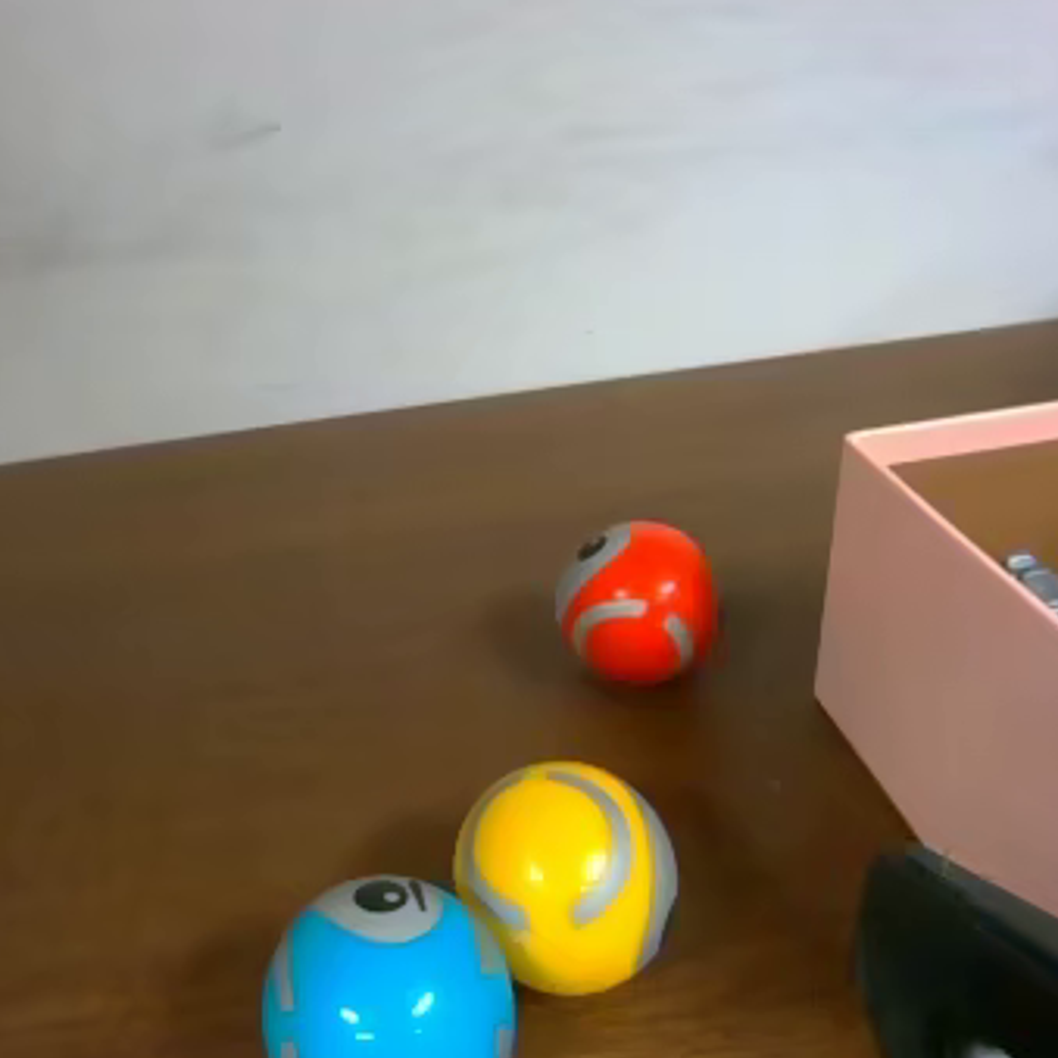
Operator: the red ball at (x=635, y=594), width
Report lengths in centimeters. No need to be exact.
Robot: Around 6 cm, I'd say.
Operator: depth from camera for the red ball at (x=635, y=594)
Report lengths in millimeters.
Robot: Estimated at 349 mm.
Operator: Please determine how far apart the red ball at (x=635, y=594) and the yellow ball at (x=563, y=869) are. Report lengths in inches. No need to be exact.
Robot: roughly 5 in
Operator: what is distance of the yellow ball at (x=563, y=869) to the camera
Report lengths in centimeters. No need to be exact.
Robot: Roughly 25 cm.
